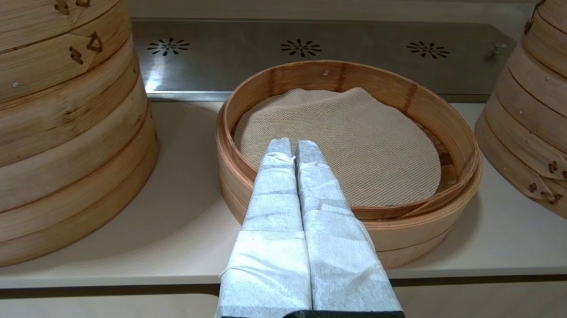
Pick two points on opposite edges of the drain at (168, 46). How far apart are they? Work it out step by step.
Actual span ≈ 7.4 cm
Edge pixels: (147, 49), (189, 45)
Span in pixels = √((189 − 147)² + (49 − 45)²) = 42 px
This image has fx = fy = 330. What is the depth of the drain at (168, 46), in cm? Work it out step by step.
Distance from the camera = focal length × actual span / span in pixels = 330 × 7.4 / 42 = 58.1 cm
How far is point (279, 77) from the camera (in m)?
0.444
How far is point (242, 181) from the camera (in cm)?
29.9
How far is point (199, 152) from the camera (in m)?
0.420
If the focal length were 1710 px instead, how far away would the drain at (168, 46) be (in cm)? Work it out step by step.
Distance from the camera = focal length × actual span / span in pixels = 1710 × 7.4 / 42 = 301.3 cm
